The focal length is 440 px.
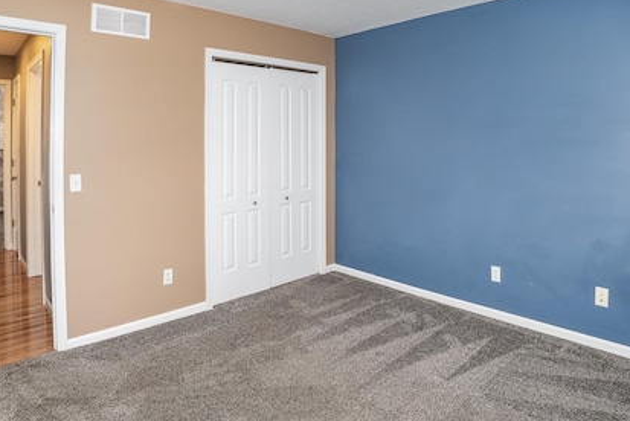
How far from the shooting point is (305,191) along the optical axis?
4.66 metres

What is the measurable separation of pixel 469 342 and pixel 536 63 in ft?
6.87

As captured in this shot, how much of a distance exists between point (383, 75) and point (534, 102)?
4.89 ft

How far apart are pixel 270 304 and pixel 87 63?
2390 mm

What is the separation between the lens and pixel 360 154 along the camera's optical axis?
181 inches

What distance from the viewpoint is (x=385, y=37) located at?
416 centimetres

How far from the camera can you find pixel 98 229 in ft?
10.7

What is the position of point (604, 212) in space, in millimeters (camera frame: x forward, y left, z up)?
(2972, -1964, -9)

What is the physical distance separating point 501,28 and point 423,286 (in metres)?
2.31

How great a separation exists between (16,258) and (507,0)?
608 centimetres

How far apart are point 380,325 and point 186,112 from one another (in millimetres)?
2306

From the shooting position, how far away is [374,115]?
4.37m

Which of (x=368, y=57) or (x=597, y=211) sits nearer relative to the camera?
(x=597, y=211)

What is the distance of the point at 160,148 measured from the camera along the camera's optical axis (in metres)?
3.50

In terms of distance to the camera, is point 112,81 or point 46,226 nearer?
point 112,81

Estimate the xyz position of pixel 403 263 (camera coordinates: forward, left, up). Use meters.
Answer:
(4.29, -0.85, -0.49)

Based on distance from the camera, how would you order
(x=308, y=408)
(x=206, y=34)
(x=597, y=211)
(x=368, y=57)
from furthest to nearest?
(x=368, y=57) > (x=206, y=34) > (x=597, y=211) > (x=308, y=408)

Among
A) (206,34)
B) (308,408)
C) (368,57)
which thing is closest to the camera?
(308,408)

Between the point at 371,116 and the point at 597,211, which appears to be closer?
the point at 597,211

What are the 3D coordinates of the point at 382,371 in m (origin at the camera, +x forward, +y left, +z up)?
(2.85, -0.42, -0.99)

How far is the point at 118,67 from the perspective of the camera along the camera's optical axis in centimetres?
320

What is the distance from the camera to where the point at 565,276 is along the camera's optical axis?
3.21 meters

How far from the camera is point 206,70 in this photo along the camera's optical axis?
368cm
